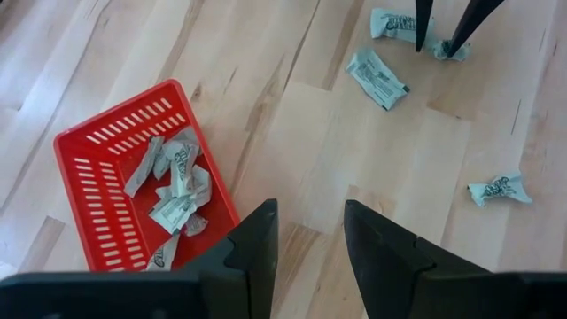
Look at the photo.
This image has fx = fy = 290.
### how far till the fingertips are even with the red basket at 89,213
99 mm

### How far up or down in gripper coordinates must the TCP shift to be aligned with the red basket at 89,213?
down 58 mm

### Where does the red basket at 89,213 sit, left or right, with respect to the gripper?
left

